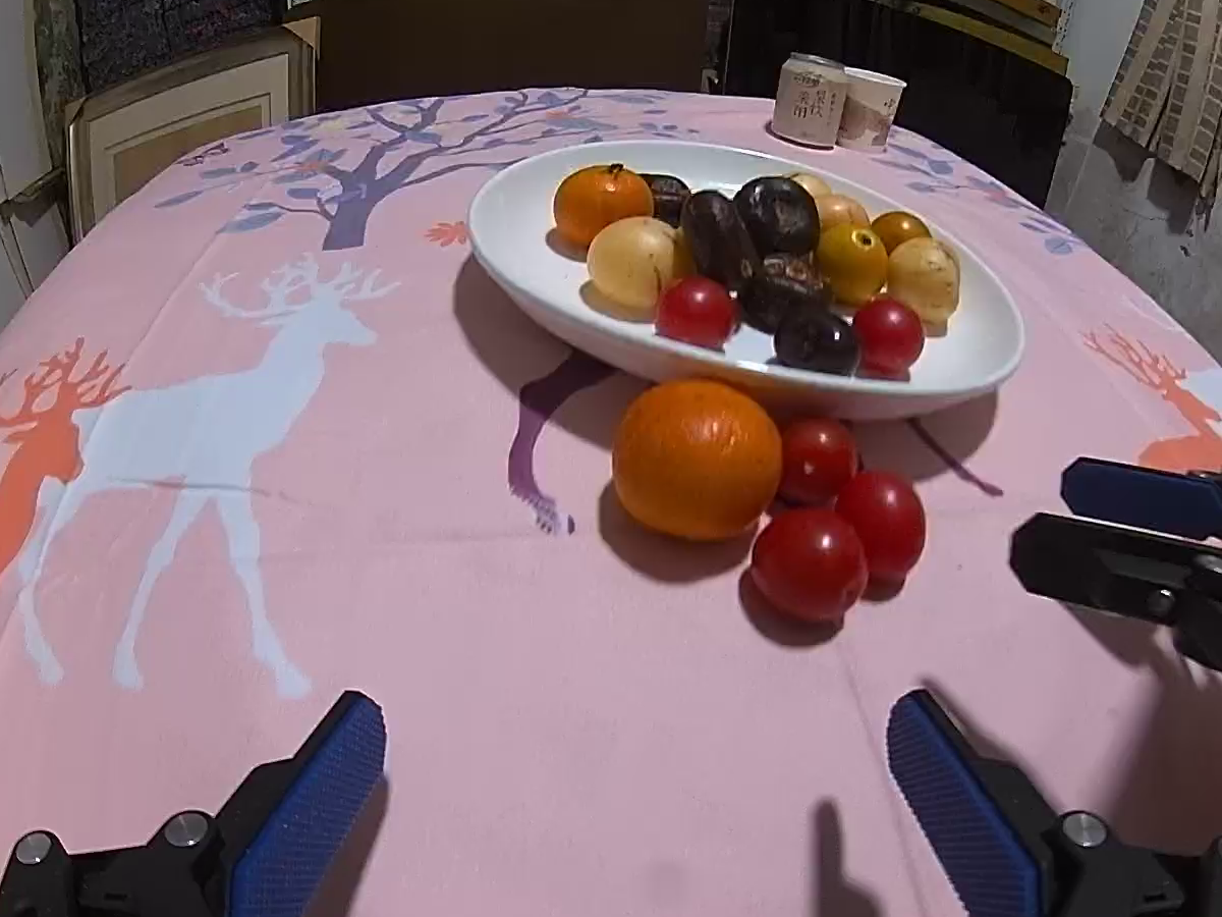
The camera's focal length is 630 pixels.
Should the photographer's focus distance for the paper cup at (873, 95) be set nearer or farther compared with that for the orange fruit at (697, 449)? Farther
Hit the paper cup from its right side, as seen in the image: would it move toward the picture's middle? Yes
